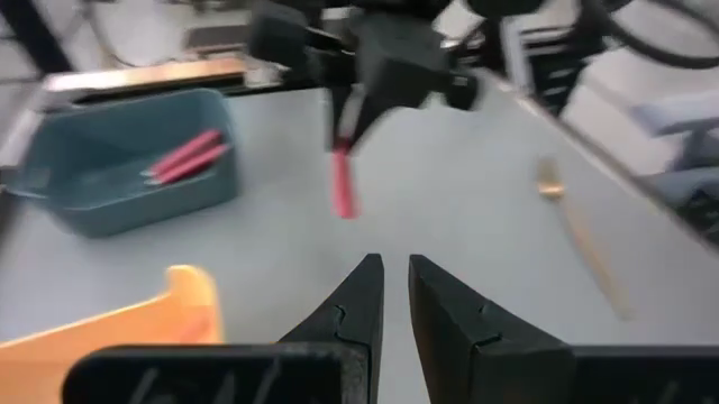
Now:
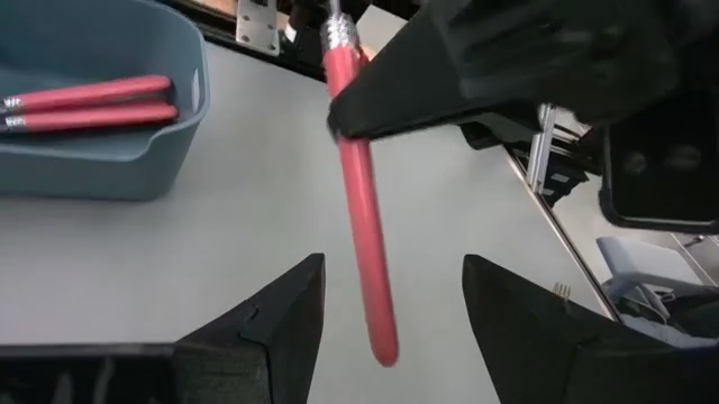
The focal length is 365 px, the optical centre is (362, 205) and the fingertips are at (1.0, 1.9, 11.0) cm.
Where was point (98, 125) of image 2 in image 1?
[193, 168]
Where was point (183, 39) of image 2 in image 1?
[214, 103]
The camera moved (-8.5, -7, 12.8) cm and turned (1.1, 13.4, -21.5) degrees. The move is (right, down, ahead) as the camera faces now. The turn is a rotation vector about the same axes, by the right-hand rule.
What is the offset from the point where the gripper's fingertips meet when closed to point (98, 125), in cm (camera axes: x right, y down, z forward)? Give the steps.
Match in image 1: (193, 168)
Lens distortion: small
With the camera's turn undone = (193, 168) rotated by (-1.1, -13.4, 21.5) degrees = (107, 85)
Disparity in y = 85 - 125 = -40 px
Pixels from centre = 85 - 205 = -120 px
Depth = (focal length * move down - pixels from centre * move ahead) / disparity = (365 * (-7) - (-120) * 12.8) / (-40) = (-2555 - (-1536)) / (-40) = -1019 / (-40) = 25.5 cm
Right of the camera ≈ -18.7 cm
Down from the camera ≈ -5.7 cm
From the fingertips = (right, down, depth) - fingertips = (-18.7, -5.7, 25.5) - (1.0, 1.9, 11.0) = (-19.7, -7.6, 14.5) cm
Between the fingers? no
